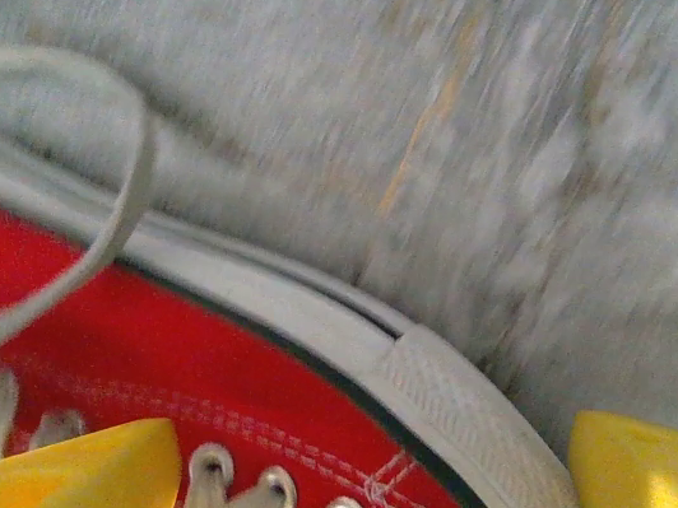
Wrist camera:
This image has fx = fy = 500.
**Which of the white sole at pixel (444, 400) or the shoe at pixel (302, 391) would come nearer the other if slid rightward in the camera's view? Answer in JSON.**
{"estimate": "the shoe"}

**To push the white sole at pixel (444, 400) aside, should the gripper travel along the left or right part of the frame? Answer in JSON.**
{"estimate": "right"}

